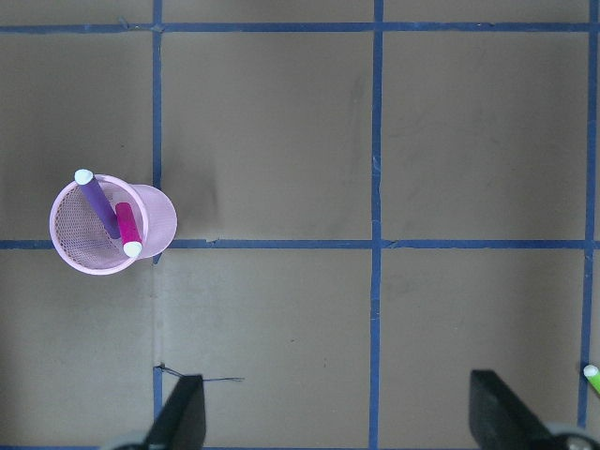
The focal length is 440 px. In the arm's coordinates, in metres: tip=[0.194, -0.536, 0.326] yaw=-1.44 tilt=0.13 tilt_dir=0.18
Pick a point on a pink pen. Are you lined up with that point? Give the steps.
Pink pen: at (129, 236)
Spot straight below the gripper: (316, 282)
Gap right in the image ~ -0.164 m
Gap up in the image ~ 0.057 m
Image right, in the arm's axes = (cos(yaw), sin(yaw)) = (cos(-1.44), sin(-1.44)) = (0.130, -0.991)
Image up, in the arm's axes = (-sin(yaw), cos(yaw)) = (0.991, 0.130)
Move = gap right * image right + gap up * image up = -0.164 * (0.130, -0.991) + 0.057 * (0.991, 0.130) = (0.035, 0.170) m
New position = tip + move = (0.194, -0.536) + (0.035, 0.170) = (0.229, -0.366) m
Distance to move = sqrt(0.035**2 + 0.170**2) = 0.174 m
Lined up (within 0.02 m)? 0.174 >= 0.02, so no
